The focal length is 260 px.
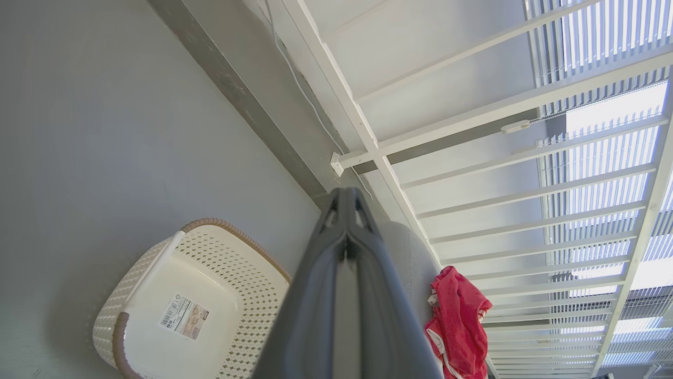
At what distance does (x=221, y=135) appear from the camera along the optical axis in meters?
0.633

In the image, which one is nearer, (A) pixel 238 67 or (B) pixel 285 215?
(A) pixel 238 67

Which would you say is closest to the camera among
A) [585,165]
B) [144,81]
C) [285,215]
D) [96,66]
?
[96,66]

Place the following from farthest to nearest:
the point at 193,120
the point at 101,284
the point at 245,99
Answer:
1. the point at 245,99
2. the point at 193,120
3. the point at 101,284

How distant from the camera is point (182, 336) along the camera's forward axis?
1.426 ft

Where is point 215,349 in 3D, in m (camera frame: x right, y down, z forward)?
(-0.231, 0.321, 0.477)

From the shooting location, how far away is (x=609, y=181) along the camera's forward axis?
0.859m

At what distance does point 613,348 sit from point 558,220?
4.641 ft

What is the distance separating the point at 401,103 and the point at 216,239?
849 mm

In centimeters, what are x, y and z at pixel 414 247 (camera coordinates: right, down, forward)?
(20.9, 17.6, 68.6)

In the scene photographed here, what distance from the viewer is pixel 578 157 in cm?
85.0

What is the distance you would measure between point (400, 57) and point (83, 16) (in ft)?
2.761

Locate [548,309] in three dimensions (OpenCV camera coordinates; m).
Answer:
(1.265, 0.762, 1.473)

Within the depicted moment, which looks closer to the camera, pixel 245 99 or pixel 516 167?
pixel 245 99

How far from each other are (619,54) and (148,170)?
3.980 ft

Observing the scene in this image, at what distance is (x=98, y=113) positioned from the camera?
41.7 cm

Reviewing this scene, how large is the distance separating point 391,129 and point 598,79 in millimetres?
648

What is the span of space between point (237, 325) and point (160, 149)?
0.391m

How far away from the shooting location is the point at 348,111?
79.4cm

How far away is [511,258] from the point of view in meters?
1.233

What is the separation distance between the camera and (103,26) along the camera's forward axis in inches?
17.74

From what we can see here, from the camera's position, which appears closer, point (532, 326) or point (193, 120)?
point (193, 120)

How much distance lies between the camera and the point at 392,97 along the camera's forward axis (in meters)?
0.999
